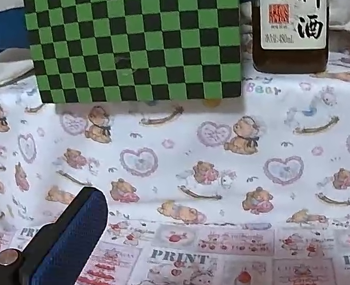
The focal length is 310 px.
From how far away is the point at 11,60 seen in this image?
13.25 inches

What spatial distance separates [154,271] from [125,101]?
15.2 centimetres

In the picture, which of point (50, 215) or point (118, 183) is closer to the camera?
point (118, 183)

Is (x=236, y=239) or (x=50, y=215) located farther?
(x=50, y=215)

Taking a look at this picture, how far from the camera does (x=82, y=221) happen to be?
0.324 ft

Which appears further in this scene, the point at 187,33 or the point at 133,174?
the point at 133,174

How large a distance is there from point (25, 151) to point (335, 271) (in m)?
0.327

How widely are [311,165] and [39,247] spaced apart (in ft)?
0.809

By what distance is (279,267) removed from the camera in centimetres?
25.1

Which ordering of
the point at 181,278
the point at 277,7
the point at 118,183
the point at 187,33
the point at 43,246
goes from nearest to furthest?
1. the point at 43,246
2. the point at 187,33
3. the point at 277,7
4. the point at 181,278
5. the point at 118,183

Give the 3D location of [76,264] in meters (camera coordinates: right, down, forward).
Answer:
(-0.033, 0.039, 0.092)

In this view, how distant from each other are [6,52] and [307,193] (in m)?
0.369

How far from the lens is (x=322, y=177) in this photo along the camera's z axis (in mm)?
270

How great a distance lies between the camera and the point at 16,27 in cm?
30.3

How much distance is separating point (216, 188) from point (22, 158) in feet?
0.702

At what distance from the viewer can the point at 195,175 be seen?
29.2 cm

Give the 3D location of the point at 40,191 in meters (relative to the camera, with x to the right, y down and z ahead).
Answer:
(-0.155, 0.058, 0.333)

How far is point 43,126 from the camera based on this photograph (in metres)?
0.296

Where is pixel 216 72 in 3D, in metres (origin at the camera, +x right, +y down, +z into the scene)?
(0.029, -0.050, 0.220)

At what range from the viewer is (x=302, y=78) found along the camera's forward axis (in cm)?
24.4

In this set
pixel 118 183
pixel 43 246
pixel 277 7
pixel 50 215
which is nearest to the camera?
pixel 43 246

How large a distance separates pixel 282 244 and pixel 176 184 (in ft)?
0.380

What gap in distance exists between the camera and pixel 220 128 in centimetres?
26.4
